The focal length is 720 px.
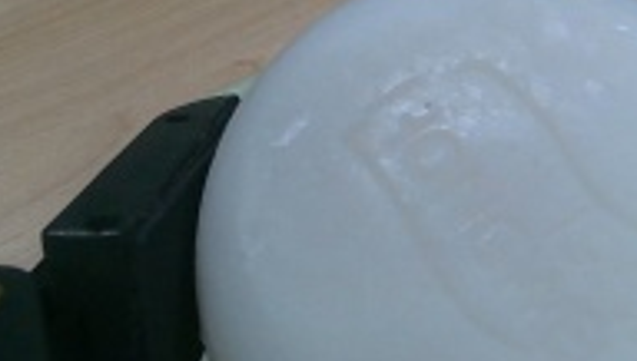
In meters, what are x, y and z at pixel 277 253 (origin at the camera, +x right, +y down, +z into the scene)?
(-0.004, 0.007, 0.072)

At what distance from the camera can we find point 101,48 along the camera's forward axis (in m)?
0.236

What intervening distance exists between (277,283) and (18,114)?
0.596 feet

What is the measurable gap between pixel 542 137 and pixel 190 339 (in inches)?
1.70

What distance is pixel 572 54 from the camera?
7.2cm

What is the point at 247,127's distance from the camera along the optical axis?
78 millimetres

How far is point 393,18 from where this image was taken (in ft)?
0.252

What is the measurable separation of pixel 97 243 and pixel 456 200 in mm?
34

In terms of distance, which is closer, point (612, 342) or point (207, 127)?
point (612, 342)

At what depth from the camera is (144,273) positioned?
0.072 metres

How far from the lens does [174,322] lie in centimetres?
7.9

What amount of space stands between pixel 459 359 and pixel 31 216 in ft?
0.577

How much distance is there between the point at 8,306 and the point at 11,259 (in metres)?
0.152

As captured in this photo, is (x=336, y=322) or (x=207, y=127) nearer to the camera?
(x=336, y=322)

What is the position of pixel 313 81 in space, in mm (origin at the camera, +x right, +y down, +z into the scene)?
(0, -11, 77)

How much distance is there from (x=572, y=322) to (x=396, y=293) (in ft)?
0.054

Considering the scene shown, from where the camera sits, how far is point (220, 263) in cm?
7.5

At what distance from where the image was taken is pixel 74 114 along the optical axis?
8.95 inches

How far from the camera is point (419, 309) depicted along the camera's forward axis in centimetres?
6.8

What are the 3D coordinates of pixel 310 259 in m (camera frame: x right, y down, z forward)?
(-0.001, 0.008, 0.071)

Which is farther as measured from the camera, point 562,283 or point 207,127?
point 207,127
